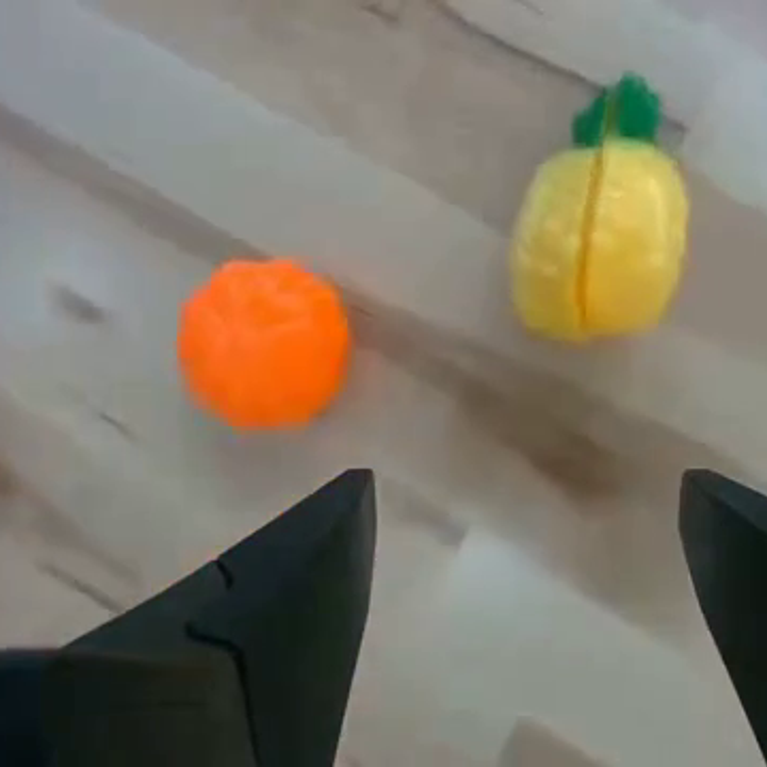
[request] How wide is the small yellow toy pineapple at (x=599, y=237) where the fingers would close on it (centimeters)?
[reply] 4.3 cm
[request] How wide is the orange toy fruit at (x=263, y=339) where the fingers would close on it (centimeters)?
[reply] 4.9 cm
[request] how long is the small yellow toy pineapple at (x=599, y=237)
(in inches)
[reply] 3.1 in
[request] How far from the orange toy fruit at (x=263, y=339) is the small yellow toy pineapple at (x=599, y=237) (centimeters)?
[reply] 9.5 cm
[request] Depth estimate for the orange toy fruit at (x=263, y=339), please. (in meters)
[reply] 0.191 m
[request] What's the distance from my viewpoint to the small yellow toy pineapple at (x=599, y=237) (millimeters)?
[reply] 175 mm
